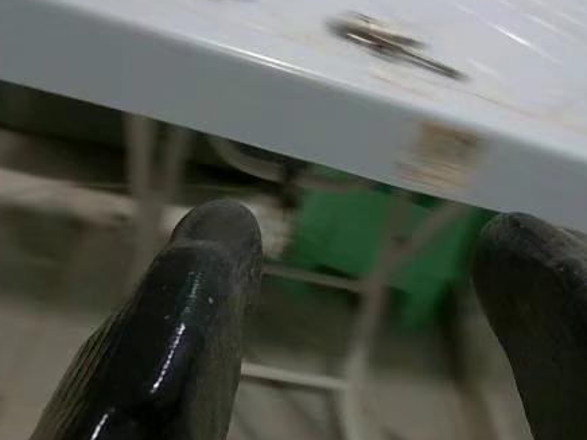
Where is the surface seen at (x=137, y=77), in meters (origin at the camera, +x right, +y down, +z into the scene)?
(-0.064, -0.059, 0.229)

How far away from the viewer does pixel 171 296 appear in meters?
0.07

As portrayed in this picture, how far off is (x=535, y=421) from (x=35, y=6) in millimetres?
225

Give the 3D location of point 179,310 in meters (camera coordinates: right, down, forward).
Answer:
(-0.013, 0.010, 0.065)

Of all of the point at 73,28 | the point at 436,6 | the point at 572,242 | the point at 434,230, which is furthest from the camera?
the point at 434,230

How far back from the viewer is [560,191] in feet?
0.88

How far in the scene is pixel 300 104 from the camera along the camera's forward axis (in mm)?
239

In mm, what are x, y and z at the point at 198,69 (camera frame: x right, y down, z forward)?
(-40, -64, 230)

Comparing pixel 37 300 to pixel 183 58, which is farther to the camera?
pixel 37 300

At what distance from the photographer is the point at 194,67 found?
230 millimetres

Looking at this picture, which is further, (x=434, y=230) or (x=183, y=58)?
(x=434, y=230)

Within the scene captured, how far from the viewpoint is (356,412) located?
896mm

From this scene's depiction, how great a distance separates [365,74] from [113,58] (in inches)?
4.42

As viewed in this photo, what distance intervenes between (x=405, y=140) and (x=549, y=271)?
0.599ft

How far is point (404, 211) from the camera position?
0.81 m

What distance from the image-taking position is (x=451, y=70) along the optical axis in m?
0.30

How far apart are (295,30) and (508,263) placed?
21.7cm

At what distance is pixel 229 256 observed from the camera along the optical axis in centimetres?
7.8

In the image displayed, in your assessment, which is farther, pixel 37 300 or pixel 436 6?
pixel 37 300

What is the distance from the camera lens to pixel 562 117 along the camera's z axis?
0.996ft

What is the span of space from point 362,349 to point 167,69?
0.72 m

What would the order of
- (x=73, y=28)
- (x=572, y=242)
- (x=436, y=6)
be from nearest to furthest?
(x=572, y=242), (x=73, y=28), (x=436, y=6)

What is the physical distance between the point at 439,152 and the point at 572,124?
4.08 inches
